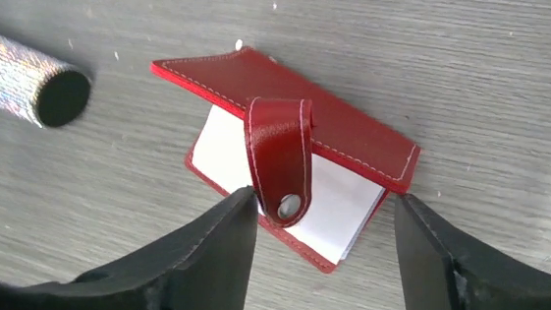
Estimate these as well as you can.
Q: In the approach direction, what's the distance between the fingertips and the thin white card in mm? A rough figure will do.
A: 28
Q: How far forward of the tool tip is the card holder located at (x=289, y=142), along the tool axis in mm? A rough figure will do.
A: 9
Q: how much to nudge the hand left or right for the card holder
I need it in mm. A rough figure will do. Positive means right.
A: -10
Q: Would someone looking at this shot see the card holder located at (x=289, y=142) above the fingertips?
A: Yes.
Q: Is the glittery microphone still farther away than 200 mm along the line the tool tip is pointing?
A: No.
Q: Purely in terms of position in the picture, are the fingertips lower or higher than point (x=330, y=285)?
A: Higher.
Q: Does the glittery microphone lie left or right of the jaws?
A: left
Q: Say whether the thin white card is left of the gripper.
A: No.
